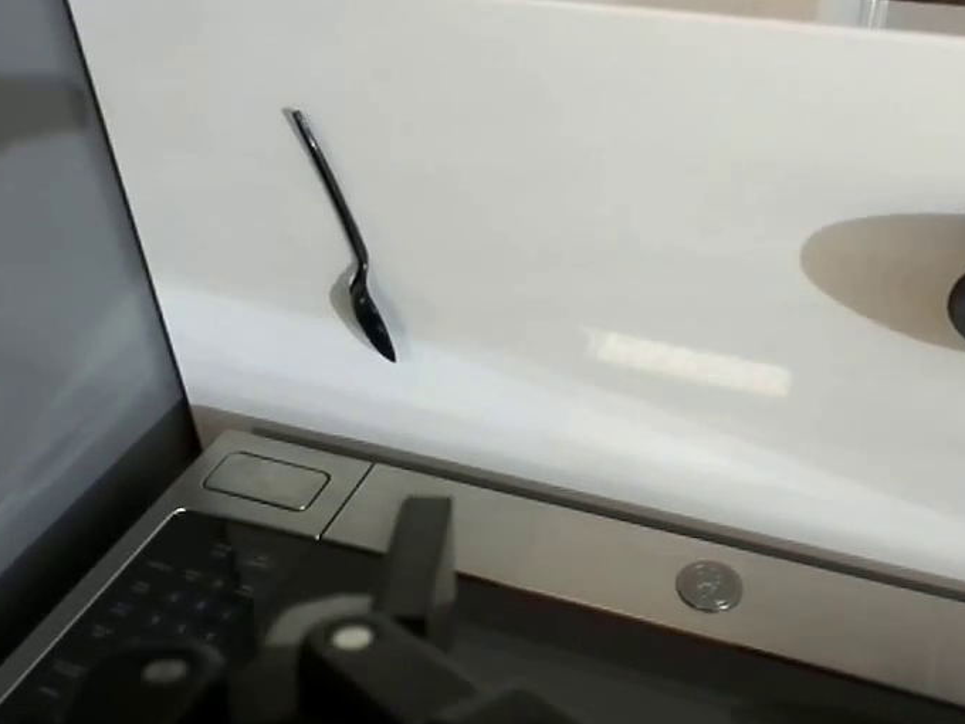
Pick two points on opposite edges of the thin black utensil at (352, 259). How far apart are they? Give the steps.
Actual size ≈ 13.1 cm
Edge pixels: (301, 111), (386, 358)
Size in pixels = sqrt((386 - 301)^2 + (358 - 111)^2) = 261 px
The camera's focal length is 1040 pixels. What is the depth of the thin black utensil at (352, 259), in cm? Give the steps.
Depth = focal length * actual size / size in pixels = 1040 * 13.1 / 261 = 52.2 cm
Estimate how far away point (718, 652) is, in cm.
50.9
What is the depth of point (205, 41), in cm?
49.0
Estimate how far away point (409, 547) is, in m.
0.138
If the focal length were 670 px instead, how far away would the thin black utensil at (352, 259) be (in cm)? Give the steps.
Depth = focal length * actual size / size in pixels = 670 * 13.1 / 261 = 33.6 cm
